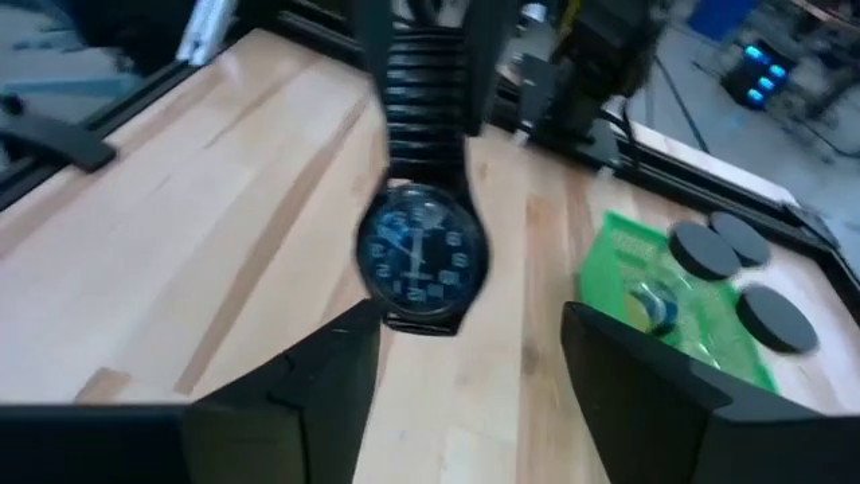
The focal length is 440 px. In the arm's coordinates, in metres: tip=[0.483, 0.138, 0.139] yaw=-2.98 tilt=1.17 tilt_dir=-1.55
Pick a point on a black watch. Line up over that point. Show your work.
Black watch: at (418, 256)
Going straight down, the gripper lands at: (462, 331)
Offset right in the picture ≈ -0.016 m
Offset up in the picture ≈ 0.011 m
Picture right, in the arm's axes = (cos(yaw), sin(yaw)) = (cos(-2.98), sin(-2.98)) = (-0.987, -0.161)
Picture up, in the arm's axes = (-sin(yaw), cos(yaw)) = (0.161, -0.987)
Move = offset right × picture right + offset up × picture up = -0.016 × (-0.987, -0.161) + 0.011 × (0.161, -0.987) = (0.018, -0.008) m
Target = tip + move = (0.483, 0.138) + (0.018, -0.008) = (0.501, 0.130) m
Length of the move = √(0.018² + (-0.008)²) = 0.01970 m
Lined up before the move (within 0.02 m)? 0.01970 < 0.02, so yes
